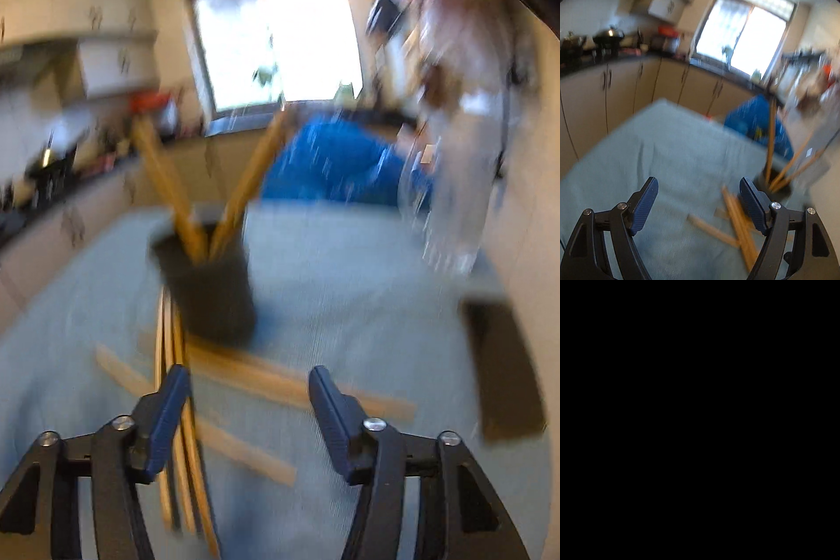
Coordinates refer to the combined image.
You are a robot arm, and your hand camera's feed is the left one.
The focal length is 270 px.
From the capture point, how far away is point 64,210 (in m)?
0.849

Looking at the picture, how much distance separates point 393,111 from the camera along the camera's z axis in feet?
4.422

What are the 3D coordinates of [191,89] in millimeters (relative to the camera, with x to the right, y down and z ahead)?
(-602, -1441, 1576)

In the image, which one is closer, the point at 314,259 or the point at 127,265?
the point at 314,259

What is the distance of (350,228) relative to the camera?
0.400 meters

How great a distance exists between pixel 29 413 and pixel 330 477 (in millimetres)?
308

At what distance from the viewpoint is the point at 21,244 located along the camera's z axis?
65.8 cm

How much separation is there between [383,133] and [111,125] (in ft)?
5.975

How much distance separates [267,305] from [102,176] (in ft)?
4.024

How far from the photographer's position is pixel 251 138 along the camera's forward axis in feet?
4.161

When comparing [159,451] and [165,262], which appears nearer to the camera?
[159,451]

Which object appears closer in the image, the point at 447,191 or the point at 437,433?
the point at 437,433

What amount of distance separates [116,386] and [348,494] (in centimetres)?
22.1

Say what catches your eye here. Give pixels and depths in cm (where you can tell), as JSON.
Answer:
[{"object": "dark round holder", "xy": [207, 295], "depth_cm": 20.0}, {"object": "glass mug", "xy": [455, 206]}]

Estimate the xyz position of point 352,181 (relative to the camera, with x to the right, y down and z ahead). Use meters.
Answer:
(0.201, -0.266, 0.679)

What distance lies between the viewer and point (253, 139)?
1.270 metres

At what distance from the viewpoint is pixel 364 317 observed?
25.8 centimetres

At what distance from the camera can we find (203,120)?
4.982ft
